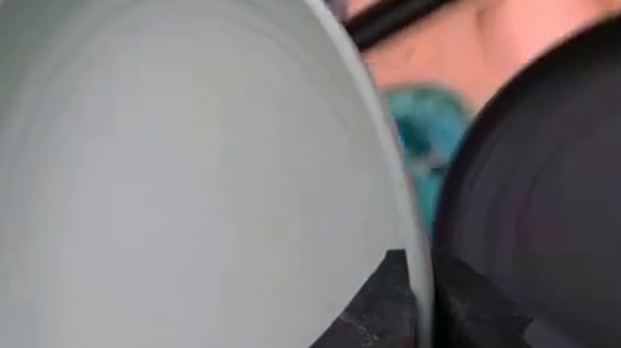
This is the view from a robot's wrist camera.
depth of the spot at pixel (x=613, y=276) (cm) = 20.4
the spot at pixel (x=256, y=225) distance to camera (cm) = 14.5
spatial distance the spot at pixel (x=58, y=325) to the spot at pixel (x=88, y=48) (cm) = 9.1
